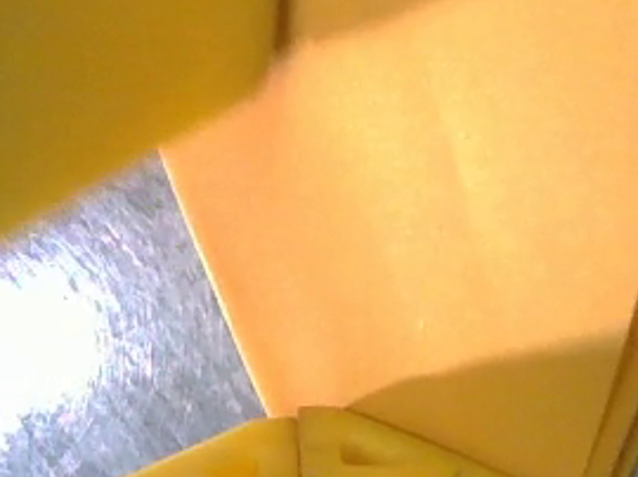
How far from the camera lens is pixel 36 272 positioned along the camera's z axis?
132 mm

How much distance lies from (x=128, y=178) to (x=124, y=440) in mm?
39

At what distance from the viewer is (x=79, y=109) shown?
0.066m

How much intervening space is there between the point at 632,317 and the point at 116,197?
0.214 feet

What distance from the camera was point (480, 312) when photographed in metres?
0.077

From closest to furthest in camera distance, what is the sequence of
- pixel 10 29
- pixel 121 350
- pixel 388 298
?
pixel 10 29 → pixel 388 298 → pixel 121 350

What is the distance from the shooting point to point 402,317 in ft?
0.274

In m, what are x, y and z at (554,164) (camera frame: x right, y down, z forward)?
(0.017, -0.006, 0.068)

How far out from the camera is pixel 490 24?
0.221ft

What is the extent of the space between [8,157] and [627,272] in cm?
4.4

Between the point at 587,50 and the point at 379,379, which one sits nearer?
the point at 587,50

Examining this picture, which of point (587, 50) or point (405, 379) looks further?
point (405, 379)

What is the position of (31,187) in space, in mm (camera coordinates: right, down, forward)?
(-21, -4, 66)

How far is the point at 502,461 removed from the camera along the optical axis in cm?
8.1

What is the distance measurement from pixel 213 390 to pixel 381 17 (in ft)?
0.174

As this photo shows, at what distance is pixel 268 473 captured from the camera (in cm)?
8.1

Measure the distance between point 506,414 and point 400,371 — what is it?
0.037ft

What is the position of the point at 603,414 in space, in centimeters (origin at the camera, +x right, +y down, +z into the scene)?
(2.1, 1.3, 7.2)

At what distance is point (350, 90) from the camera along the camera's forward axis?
0.079 metres

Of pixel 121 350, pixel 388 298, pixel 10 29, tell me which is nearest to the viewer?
pixel 10 29

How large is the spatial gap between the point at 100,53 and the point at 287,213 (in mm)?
30

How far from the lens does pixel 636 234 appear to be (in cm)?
6.5
